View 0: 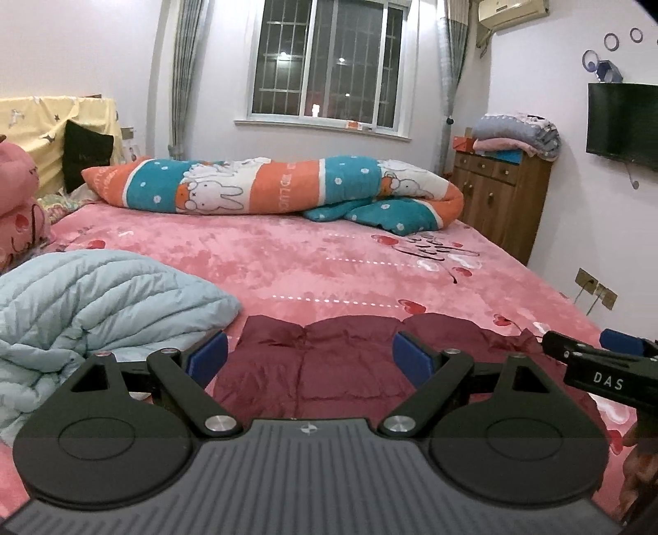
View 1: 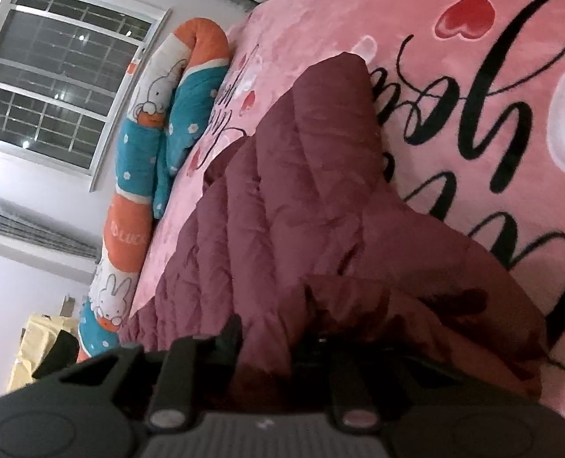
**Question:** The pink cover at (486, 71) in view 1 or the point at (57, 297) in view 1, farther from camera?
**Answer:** I'd go with the point at (57, 297) in view 1.

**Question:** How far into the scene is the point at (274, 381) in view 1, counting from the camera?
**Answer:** 8.2 centimeters from the camera.

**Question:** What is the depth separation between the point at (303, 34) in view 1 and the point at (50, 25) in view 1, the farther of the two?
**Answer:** Roughly 110.6 centimeters.

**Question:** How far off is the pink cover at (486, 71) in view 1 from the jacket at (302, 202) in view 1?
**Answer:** I'd say 13.5 centimeters.

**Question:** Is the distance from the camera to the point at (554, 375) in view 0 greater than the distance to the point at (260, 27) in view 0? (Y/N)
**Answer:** N

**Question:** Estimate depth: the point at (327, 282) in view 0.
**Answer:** It's about 58.5 centimeters away.

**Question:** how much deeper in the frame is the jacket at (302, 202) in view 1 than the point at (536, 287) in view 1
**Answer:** Approximately 5.9 centimeters.

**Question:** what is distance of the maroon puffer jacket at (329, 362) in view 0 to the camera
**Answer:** Looks like 34.7 centimeters.

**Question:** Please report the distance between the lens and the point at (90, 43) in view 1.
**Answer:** 168.5 centimeters or so.

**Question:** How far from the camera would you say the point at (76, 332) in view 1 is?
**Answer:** The point at (76, 332) in view 1 sits about 148.2 centimeters away.

